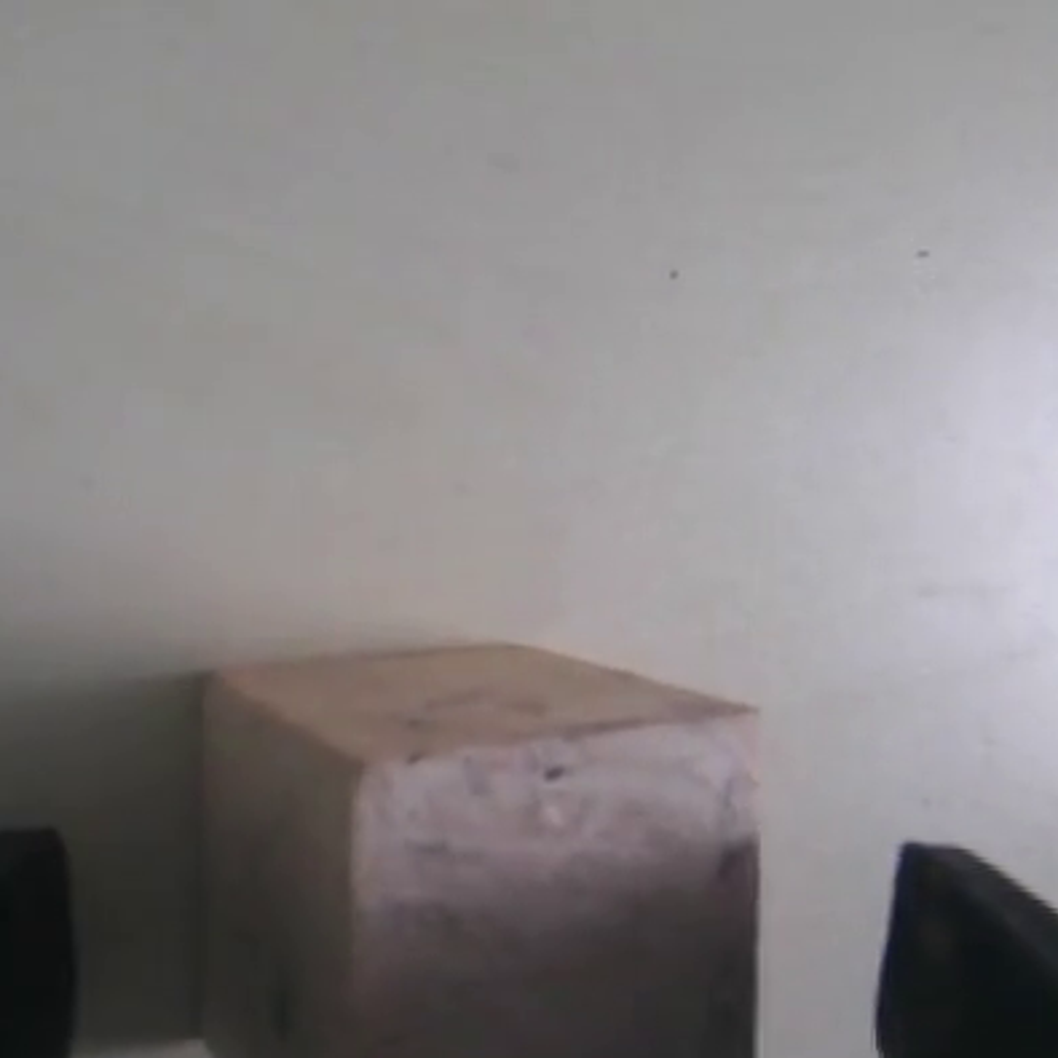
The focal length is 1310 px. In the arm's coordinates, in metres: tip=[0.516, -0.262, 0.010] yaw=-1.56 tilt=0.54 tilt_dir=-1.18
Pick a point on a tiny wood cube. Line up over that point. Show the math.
Tiny wood cube: at (480, 855)
Spot straight below the gripper: (498, 934)
Error right in the image ≈ -0.008 m
Error up in the image ≈ 0.012 m
Image right, in the arm's axes = (cos(yaw), sin(yaw)) = (cos(-1.56), sin(-1.56)) = (0.011, -1.000)
Image up, in the arm's axes = (-sin(yaw), cos(yaw)) = (1.000, 0.011)
Move = error right × image right + error up × image up = -0.008 × (0.011, -1.000) + 0.012 × (1.000, 0.011) = (0.012, 0.008) m
New position = tip + move = (0.516, -0.262) + (0.012, 0.008) = (0.528, -0.254) m
Length of the move = √(0.012² + 0.008²) = 0.014 m
Lined up before moving (within 0.02 m)? 0.014 < 0.02, so yes
